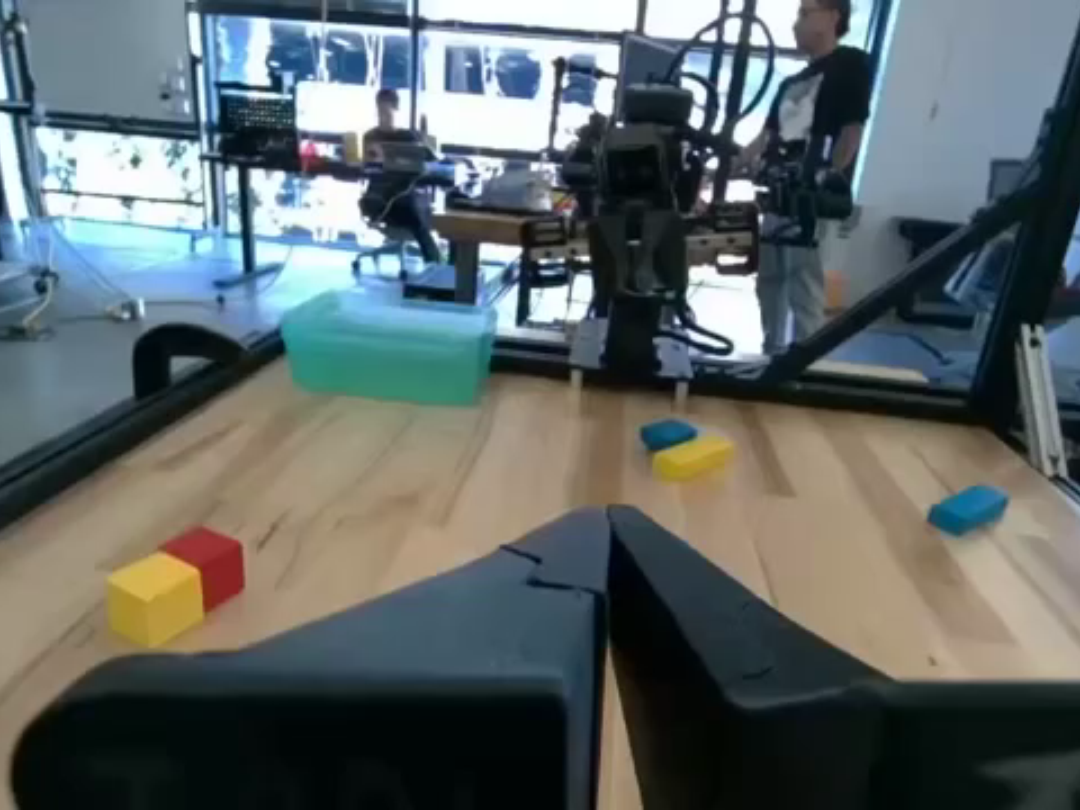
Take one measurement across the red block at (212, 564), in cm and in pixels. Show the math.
True size ≈ 4.1 cm
Edges: (189, 531), (235, 595)
Size in pixels = √((235 - 189)² + (595 - 531)²) = 79 px
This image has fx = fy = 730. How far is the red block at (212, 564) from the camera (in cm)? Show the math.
Distance from the camera = focal length · true size / size in pixels = 730 · 4.1 / 79 = 37.9 cm
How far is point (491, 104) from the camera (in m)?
4.494
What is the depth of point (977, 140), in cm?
399.5
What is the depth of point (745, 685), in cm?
5.7
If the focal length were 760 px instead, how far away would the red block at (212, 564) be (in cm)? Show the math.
Distance from the camera = focal length · true size / size in pixels = 760 · 4.1 / 79 = 39.4 cm
